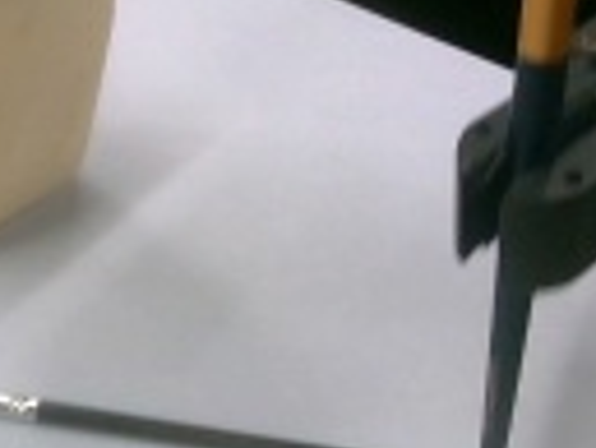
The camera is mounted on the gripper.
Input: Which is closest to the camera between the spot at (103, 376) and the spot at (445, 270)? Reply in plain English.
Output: Of the spot at (103, 376) and the spot at (445, 270), the shallower in depth is the spot at (103, 376).
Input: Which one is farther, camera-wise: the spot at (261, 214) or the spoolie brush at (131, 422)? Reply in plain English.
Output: Comparing the spoolie brush at (131, 422) and the spot at (261, 214), the more distant object is the spot at (261, 214).
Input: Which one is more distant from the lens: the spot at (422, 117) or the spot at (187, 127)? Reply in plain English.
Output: Between the spot at (422, 117) and the spot at (187, 127), the object deeper in the scene is the spot at (422, 117).
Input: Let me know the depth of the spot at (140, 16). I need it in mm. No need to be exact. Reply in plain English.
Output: The picture puts the spot at (140, 16) at a depth of 508 mm.
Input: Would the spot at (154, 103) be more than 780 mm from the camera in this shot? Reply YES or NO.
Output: NO
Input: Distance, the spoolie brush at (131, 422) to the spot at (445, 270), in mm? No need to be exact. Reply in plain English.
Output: The spot at (445, 270) lies at a distance from the spoolie brush at (131, 422) of about 160 mm.
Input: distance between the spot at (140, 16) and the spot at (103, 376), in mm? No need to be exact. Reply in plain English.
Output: The spot at (140, 16) and the spot at (103, 376) are 257 mm apart.
